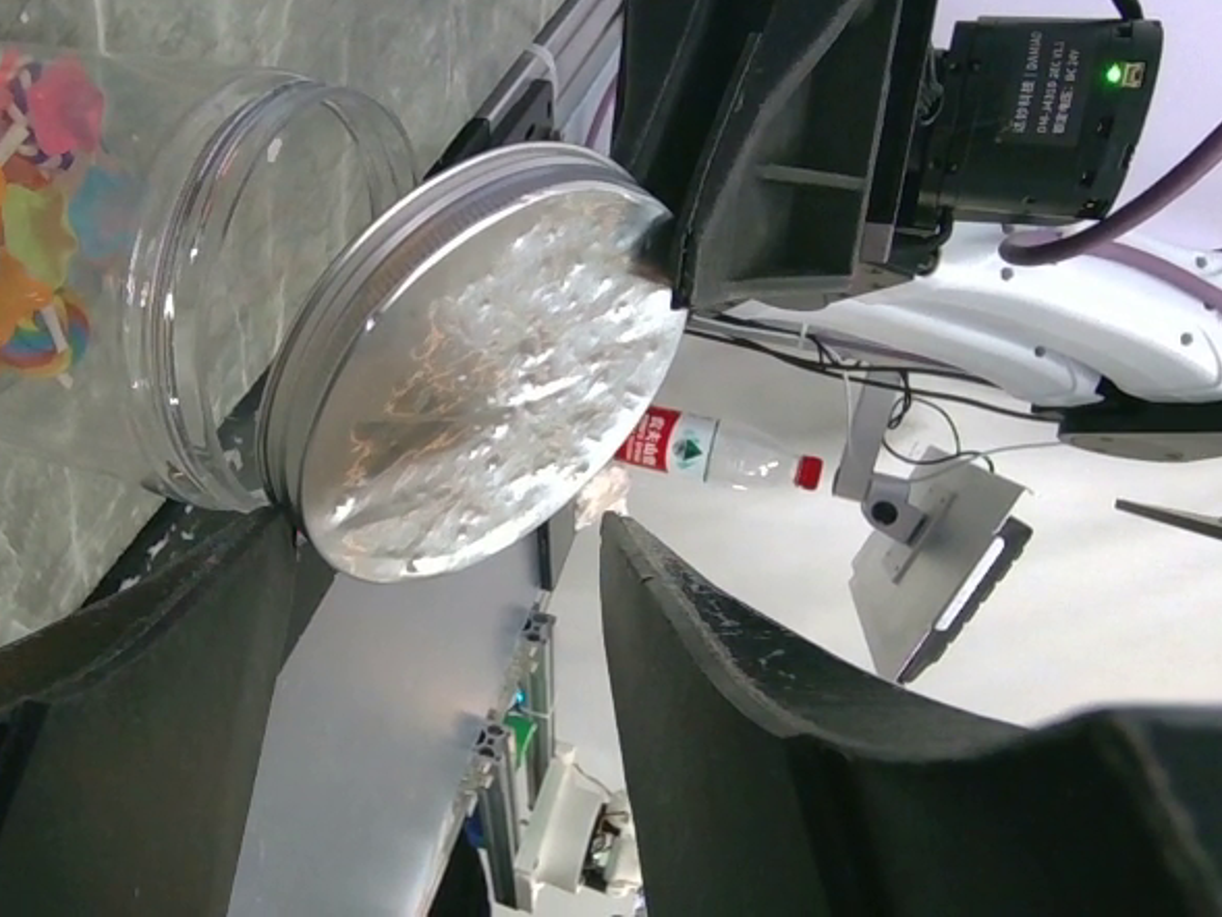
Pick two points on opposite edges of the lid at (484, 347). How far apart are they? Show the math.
Physical size ≈ 7.4 cm
Edge pixels: (304, 528), (640, 192)
Size in the image = √((640 − 304)² + (528 − 192)²) = 475 px
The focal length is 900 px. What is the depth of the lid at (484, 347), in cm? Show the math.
Depth = focal length × physical size ÷ size in the image = 900 × 7.4 ÷ 475 = 14.0 cm
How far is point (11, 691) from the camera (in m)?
0.07
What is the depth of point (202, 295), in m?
0.14
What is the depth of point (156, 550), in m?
0.30
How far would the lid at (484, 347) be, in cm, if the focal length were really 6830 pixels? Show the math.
Depth = focal length × physical size ÷ size in the image = 6830 × 7.4 ÷ 475 = 106.4 cm
